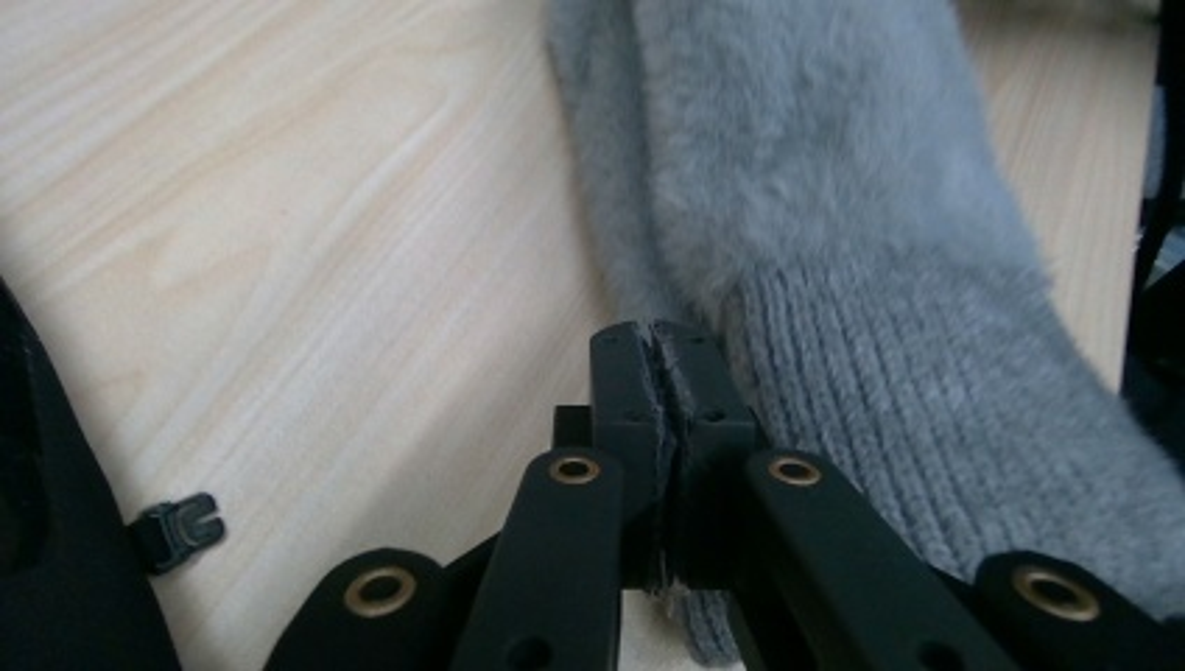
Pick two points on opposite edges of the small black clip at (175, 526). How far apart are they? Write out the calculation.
True size ~ 1.2 cm
Opposite edges: (164, 504), (189, 554)
Size in the image = sqrt((189 - 164)**2 + (554 - 504)**2) = 56 px
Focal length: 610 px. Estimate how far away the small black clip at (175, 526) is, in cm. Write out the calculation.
Depth = focal length * true size / size in the image = 610 * 1.2 / 56 = 13.1 cm
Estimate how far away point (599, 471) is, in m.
0.070
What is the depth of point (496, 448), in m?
0.150
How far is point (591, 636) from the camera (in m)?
0.049
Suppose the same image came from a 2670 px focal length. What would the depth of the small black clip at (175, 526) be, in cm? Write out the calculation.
Depth = focal length * true size / size in the image = 2670 * 1.2 / 56 = 57.2 cm
